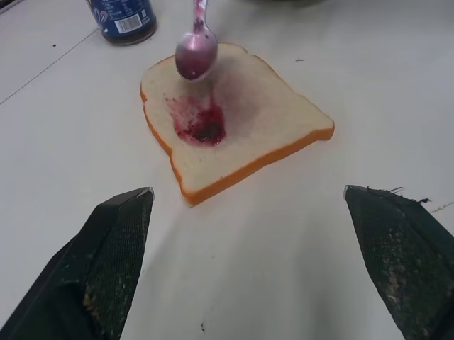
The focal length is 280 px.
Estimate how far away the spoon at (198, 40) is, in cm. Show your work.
Real size ≈ 2.3 cm
Edge pixels: (184, 35), (217, 47)
Size in pixels = √((217 − 184)² + (47 − 35)²) = 35 px
Distance from the camera = focal length × real size / size in pixels = 280 × 2.3 / 35 = 18.4 cm
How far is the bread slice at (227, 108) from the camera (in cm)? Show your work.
Real size ≈ 10.1 cm
Edge pixels: (158, 142), (283, 81)
Size in pixels = √((283 − 158)² + (142 − 81)²) = 139 px
Distance from the camera = focal length × real size / size in pixels = 280 × 10.1 / 139 = 20.3 cm
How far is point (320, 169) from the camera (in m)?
0.173
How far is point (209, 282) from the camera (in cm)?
14.2
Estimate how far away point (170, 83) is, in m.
0.216
